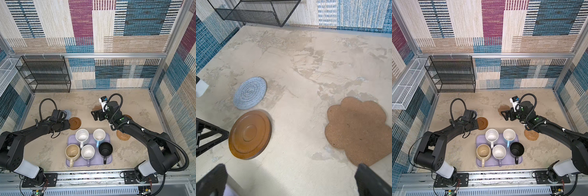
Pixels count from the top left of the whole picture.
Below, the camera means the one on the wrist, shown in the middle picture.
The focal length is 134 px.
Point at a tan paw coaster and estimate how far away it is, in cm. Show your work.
Location: (361, 130)
Edge pixels: (333, 146), (386, 114)
Size in pixels = √((386 - 333)² + (146 - 114)²) = 62 px
True size ≈ 11.4 cm
Depth = focal length · true size / size in pixels = 134 · 11.4 / 62 = 24.6 cm
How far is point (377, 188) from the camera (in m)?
0.073
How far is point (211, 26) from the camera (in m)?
0.613
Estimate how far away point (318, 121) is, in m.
0.287
